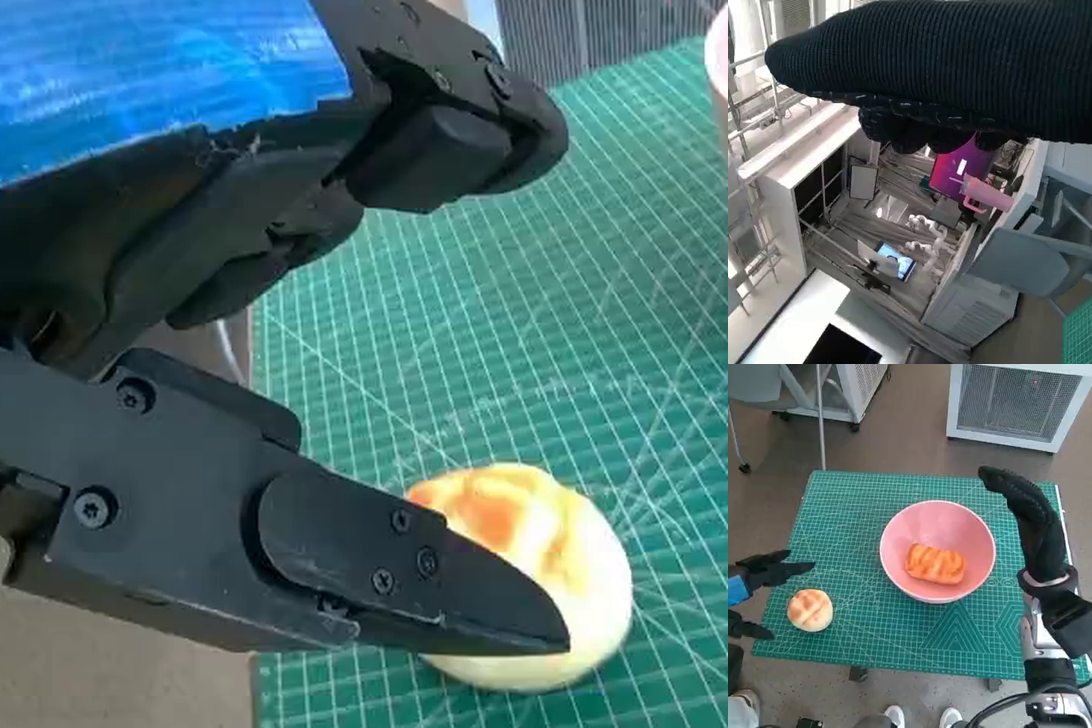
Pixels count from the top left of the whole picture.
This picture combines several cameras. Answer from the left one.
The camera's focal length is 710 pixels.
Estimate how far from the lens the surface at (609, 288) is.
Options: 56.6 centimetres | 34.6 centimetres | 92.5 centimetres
34.6 centimetres
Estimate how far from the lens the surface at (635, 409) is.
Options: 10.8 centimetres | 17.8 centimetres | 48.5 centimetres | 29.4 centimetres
29.4 centimetres
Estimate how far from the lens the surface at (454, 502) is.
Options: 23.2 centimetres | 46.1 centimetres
23.2 centimetres
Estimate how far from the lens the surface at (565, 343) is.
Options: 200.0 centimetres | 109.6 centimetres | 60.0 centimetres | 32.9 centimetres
32.9 centimetres
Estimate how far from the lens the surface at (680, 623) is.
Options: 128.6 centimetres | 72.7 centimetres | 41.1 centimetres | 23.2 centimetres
23.2 centimetres
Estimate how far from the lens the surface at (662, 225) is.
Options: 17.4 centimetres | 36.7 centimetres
36.7 centimetres
